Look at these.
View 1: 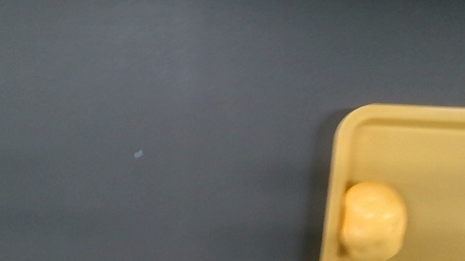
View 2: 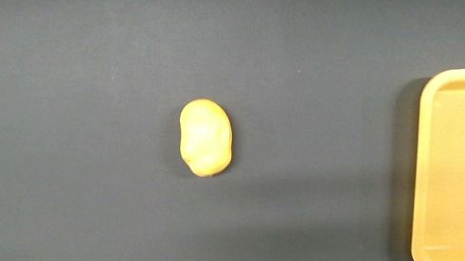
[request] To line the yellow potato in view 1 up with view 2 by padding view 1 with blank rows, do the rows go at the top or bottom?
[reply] bottom
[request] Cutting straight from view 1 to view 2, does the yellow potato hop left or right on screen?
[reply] left
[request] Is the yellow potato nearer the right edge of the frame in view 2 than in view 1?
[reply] no
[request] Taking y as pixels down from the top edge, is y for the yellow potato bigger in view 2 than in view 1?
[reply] no
